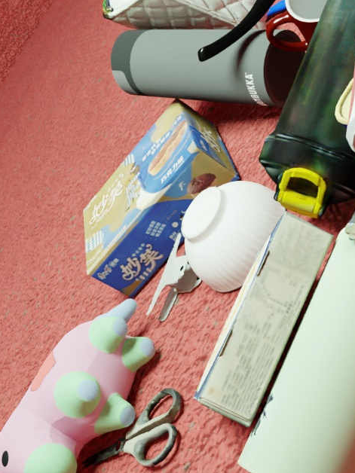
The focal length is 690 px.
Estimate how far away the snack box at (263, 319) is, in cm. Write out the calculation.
Edge pixels: (305, 221), (222, 415)
Real size across the line of sight ≈ 16.2 cm
Size in the image = sqrt((305 - 222)^2 + (415 - 221)^2) = 211 px
Depth = focal length * real size / size in the image = 690 * 16.2 / 211 = 53.0 cm
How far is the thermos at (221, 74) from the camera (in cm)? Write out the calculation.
Edge pixels: (111, 55), (297, 71)
Real size across the line of sight ≈ 22.1 cm
Size in the image = sqrt((297 - 111)^2 + (71 - 55)^2) = 187 px
Depth = focal length * real size / size in the image = 690 * 22.1 / 187 = 81.5 cm
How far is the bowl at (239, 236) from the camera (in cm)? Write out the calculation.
Edge pixels: (260, 184), (203, 282)
Real size across the line of sight ≈ 11.4 cm
Size in the image = sqrt((260 - 203)^2 + (282 - 184)^2) = 113 px
Depth = focal length * real size / size in the image = 690 * 11.4 / 113 = 69.6 cm
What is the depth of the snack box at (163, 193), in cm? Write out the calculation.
Edge pixels: (216, 127), (89, 274)
Real size across the line of sight ≈ 23.9 cm
Size in the image = sqrt((216 - 89)^2 + (274 - 127)^2) = 194 px
Depth = focal length * real size / size in the image = 690 * 23.9 / 194 = 85.0 cm
